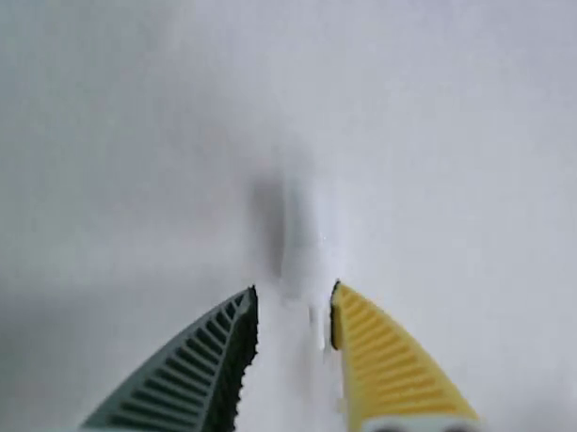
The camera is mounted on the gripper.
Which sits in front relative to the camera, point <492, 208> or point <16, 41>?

Point <16, 41>

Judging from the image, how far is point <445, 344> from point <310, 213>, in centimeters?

Around 7.4 centimetres

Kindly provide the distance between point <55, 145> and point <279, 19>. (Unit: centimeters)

Around 9.5 centimetres

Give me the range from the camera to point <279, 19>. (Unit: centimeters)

Around 16.4 centimetres

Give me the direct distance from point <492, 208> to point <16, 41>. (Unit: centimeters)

Around 19.1 centimetres

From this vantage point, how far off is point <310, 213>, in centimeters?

Around 16.3 centimetres

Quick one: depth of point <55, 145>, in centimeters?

Around 15.2 centimetres

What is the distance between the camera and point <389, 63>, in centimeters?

Around 17.1 centimetres

